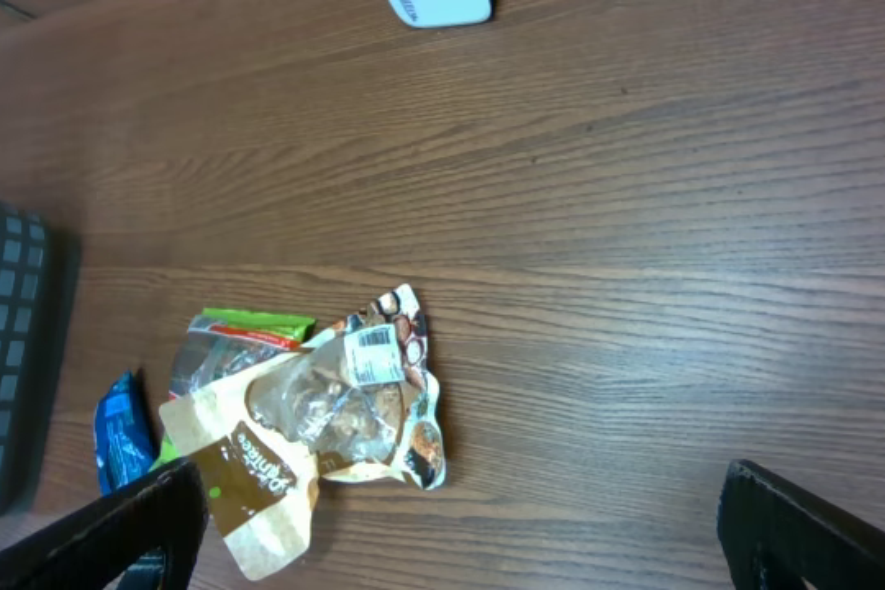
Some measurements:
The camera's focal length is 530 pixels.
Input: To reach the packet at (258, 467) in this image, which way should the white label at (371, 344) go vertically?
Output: down
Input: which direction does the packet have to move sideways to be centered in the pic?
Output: right
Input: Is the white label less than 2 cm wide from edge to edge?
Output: nope
